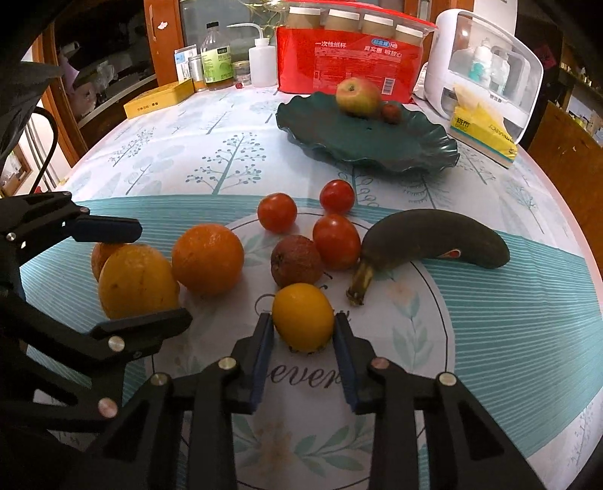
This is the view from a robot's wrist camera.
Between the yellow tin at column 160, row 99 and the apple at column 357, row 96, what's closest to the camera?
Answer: Looking at the yellow tin at column 160, row 99 and the apple at column 357, row 96, what sits nearer the lens is the apple.
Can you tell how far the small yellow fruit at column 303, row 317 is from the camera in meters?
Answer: Relative to the camera, the small yellow fruit at column 303, row 317 sits at a depth of 0.107 meters.
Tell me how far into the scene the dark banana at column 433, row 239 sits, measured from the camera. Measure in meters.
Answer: Relative to the camera, the dark banana at column 433, row 239 sits at a depth of 0.140 meters.
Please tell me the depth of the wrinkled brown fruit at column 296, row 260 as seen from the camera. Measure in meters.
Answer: The distance from the camera to the wrinkled brown fruit at column 296, row 260 comes out to 0.128 meters.
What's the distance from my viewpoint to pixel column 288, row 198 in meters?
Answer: The estimated depth of pixel column 288, row 198 from the camera is 0.160 meters.
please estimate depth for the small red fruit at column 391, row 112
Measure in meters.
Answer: The range from the camera to the small red fruit at column 391, row 112 is 0.275 meters.
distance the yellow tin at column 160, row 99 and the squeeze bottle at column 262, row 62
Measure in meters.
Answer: distance from the yellow tin at column 160, row 99 to the squeeze bottle at column 262, row 62 is roughly 0.258 meters
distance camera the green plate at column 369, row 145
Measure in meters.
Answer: In this image, the depth of the green plate at column 369, row 145 is roughly 0.241 meters.
